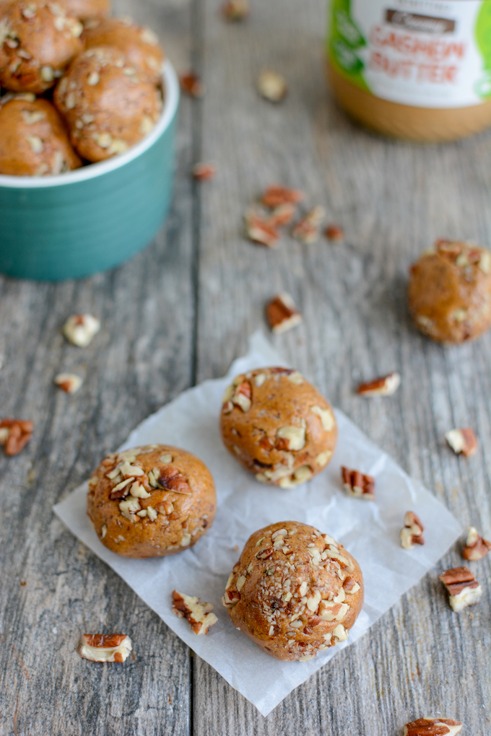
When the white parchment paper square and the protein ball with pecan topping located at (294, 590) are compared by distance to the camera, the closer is the protein ball with pecan topping.
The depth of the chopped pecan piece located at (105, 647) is 28.9 cm.
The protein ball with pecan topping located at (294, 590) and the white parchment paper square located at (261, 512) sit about 4.6 cm from each other.
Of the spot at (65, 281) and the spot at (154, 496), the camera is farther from the spot at (65, 281).
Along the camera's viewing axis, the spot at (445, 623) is 29.7 cm out.
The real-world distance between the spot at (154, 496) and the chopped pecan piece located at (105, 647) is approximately 4.8 cm.
